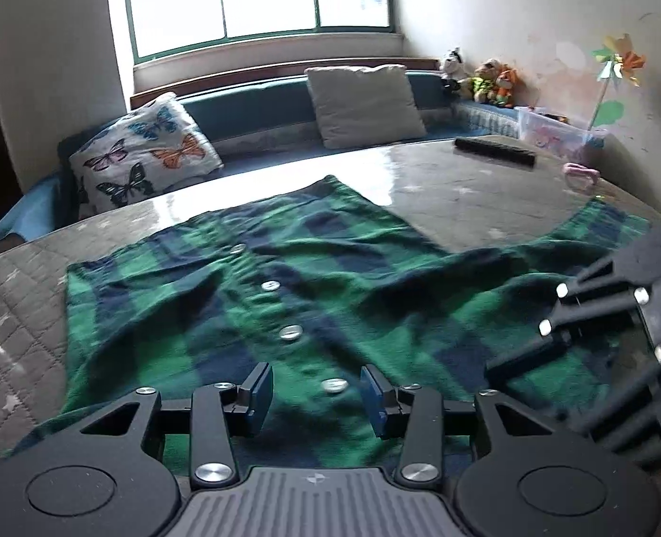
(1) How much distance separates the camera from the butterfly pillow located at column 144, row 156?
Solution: I'd estimate 135.6 cm.
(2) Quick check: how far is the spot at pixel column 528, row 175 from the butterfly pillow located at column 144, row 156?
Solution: 146.0 cm
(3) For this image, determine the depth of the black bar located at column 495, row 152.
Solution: 59.5 cm, roughly.
